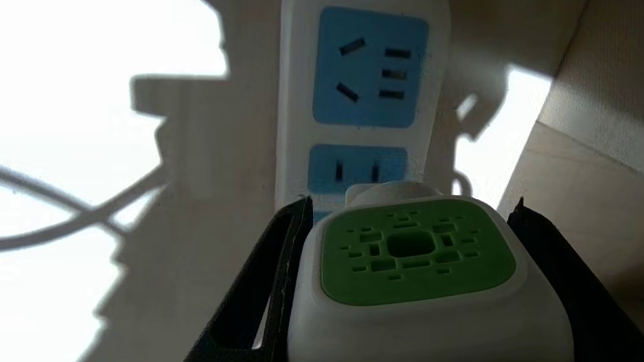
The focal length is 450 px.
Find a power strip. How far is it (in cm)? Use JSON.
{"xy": [365, 25], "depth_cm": 13.3}
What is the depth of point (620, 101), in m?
0.156
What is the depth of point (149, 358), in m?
0.207
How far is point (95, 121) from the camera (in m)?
0.149
